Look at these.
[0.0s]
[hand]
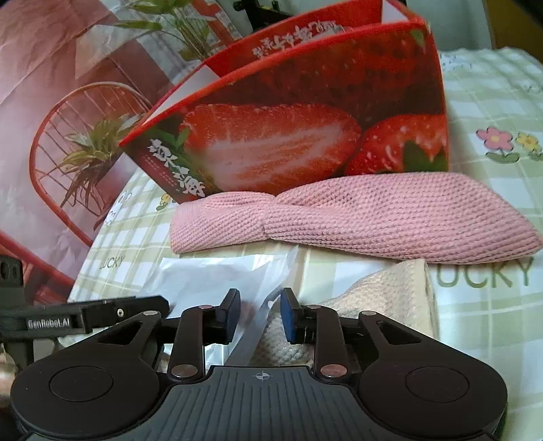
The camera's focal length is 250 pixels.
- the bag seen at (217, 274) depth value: 21.0 centimeters
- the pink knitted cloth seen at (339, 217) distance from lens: 16.4 centimeters
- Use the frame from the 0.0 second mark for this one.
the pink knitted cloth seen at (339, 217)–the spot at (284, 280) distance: 6.1 centimeters
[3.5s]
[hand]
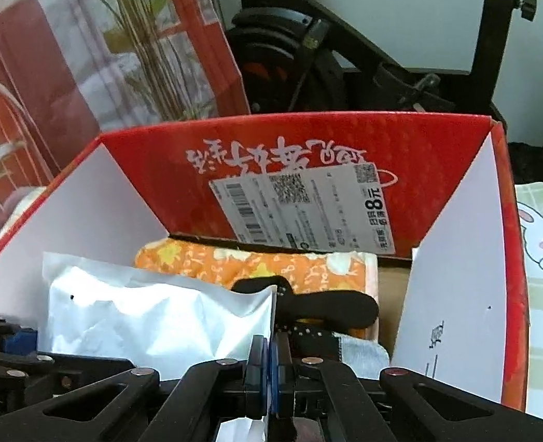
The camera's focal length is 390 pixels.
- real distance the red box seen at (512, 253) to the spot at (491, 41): 72.0 centimeters
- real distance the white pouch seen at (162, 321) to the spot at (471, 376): 12.4 centimeters
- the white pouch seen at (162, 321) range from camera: 15.7 centimeters
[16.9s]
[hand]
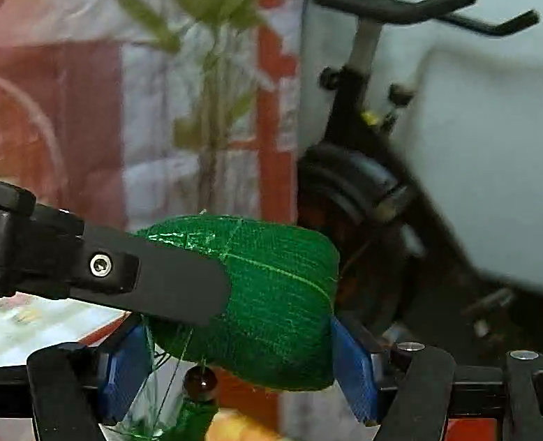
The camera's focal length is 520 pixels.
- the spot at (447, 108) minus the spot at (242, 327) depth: 107.7 centimeters
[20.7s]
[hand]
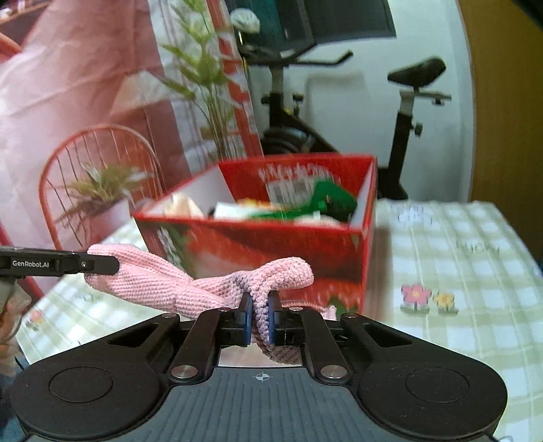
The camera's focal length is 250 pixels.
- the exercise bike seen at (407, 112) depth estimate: 73.1 centimeters
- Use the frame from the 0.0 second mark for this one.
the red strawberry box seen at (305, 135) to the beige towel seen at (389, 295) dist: 11.7 centimeters
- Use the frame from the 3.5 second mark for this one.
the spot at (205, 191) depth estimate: 30.2 centimeters
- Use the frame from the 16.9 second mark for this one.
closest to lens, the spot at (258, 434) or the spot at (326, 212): The spot at (258, 434)
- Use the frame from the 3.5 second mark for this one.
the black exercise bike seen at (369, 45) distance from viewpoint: 81.3 centimeters
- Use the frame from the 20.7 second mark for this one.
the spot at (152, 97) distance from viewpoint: 67.9 centimeters
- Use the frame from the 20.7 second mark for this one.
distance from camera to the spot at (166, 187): 81.2 centimeters
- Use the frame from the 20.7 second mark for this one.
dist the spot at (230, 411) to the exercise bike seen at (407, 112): 100.7 centimeters
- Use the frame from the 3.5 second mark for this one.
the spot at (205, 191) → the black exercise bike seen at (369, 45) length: 69.8 centimeters
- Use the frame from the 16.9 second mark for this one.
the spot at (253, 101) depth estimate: 95.2 centimeters
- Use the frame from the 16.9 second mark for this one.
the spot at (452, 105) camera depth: 120.2 centimeters
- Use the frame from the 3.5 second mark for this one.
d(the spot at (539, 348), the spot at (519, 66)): 95.7 centimeters
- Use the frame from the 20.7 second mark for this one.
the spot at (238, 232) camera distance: 25.0 centimeters
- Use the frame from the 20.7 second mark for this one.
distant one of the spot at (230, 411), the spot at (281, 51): The spot at (281, 51)
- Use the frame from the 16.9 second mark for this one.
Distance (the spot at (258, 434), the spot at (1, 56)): 56.1 centimeters
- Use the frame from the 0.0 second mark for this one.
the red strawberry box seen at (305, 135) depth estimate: 16.4 centimeters
